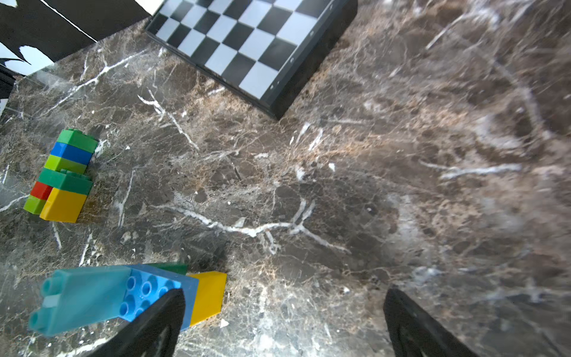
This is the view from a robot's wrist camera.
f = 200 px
In terms of distance to the camera, between the yellow brick at pixel (x=206, y=296) and the checkered board at pixel (x=241, y=43) the larger belongs to the checkered board.
Pixel (x=423, y=288) has a depth from the camera of 6 in.
Measured in 3D, the distance from the yellow brick at pixel (x=206, y=296) to pixel (x=423, y=288) is 7 in.
The camera sees pixel (x=417, y=116) at a depth of 7 in.
In the real scene, pixel (x=243, y=87) and the checkered board at pixel (x=241, y=43) are separated by 2 in, point to point.
From the lens, pixel (x=307, y=86) is about 9 in away.
Pixel (x=194, y=47) lies at a distance from pixel (x=48, y=74) of about 18 in.
A string stretched from pixel (x=307, y=86) to pixel (x=417, y=116) would measure 4 in.
